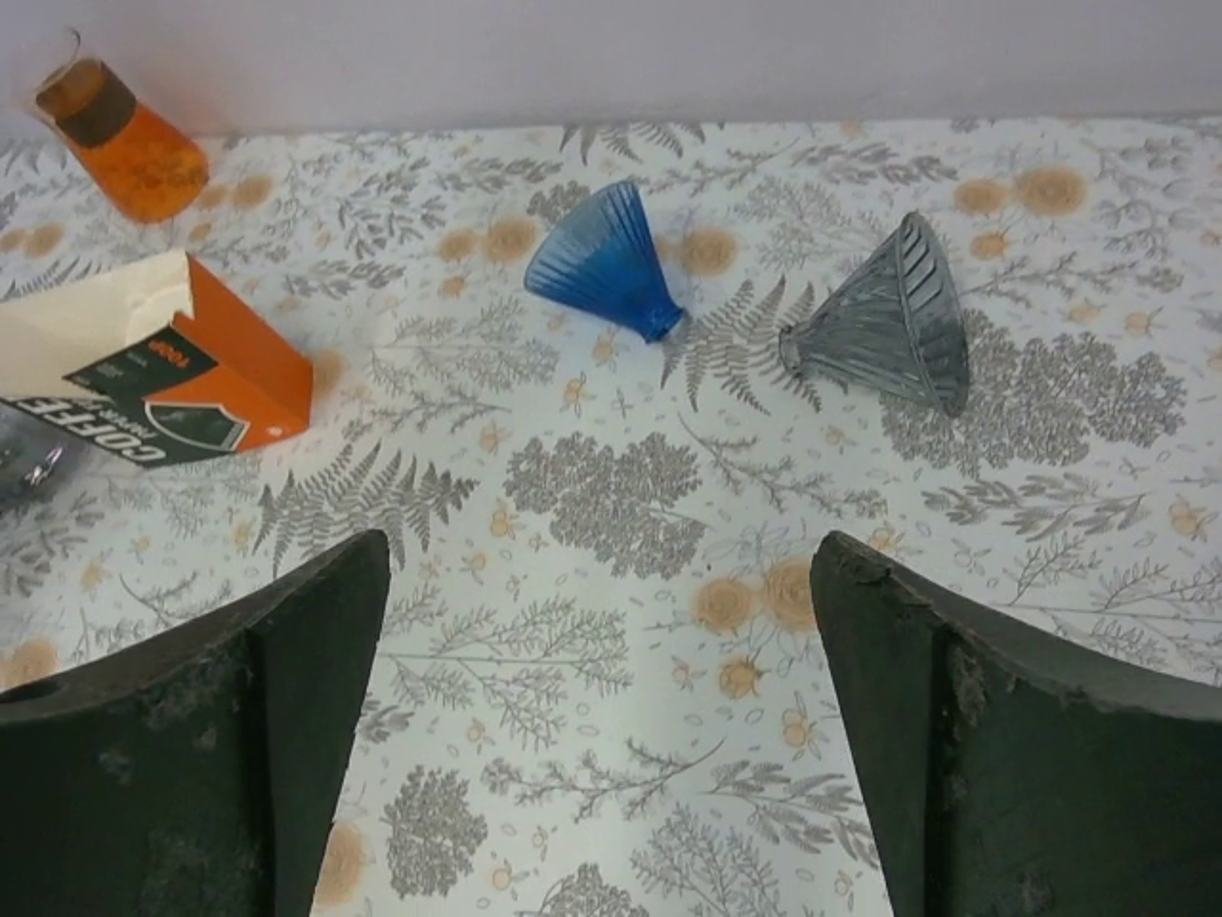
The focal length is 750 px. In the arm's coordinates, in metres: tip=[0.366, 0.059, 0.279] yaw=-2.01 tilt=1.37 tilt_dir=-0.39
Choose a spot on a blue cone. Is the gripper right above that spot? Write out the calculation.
Blue cone: at (596, 266)
Spot straight below the gripper: (713, 729)
Offset right in the image ≈ -0.047 m
Offset up in the image ≈ 0.265 m
Image right, in the arm's axes = (cos(yaw), sin(yaw)) = (cos(-2.01), sin(-2.01)) = (-0.425, -0.905)
Image up, in the arm's axes = (-sin(yaw), cos(yaw)) = (0.905, -0.425)
Move = offset right × image right + offset up × image up = -0.047 × (-0.425, -0.905) + 0.265 × (0.905, -0.425) = (0.260, -0.070) m
Goal = tip + move = (0.366, 0.059) + (0.260, -0.070) = (0.626, -0.011) m
Length of the move = √(0.260² + (-0.070)²) = 0.269 m
Lined up (within 0.02 m)? 0.269 ≥ 0.02, so no
